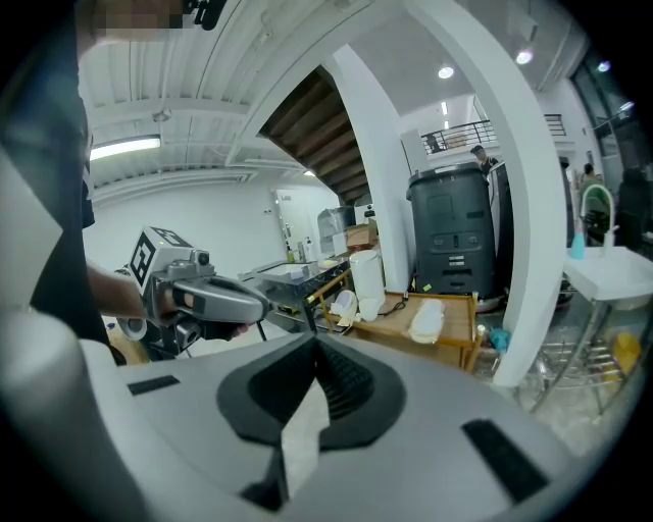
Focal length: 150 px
Say the depth of the spot at pixel (411, 291). Use m. No need to be exact. Just the number.
Answer:
1.2
Estimate the distance from the camera to the pale slipper at (345, 303). Use m. No need to be exact. Just the number.
Answer:
0.8
Kindly provide the distance between the white slipper at (425, 318) and the pale slipper at (345, 303). Use m. No need to be exact. Just the number.
Answer:
0.4
Which is farther out, the spot at pixel (403, 232) or the white slipper at (425, 318)?
Answer:
spot at pixel (403, 232)
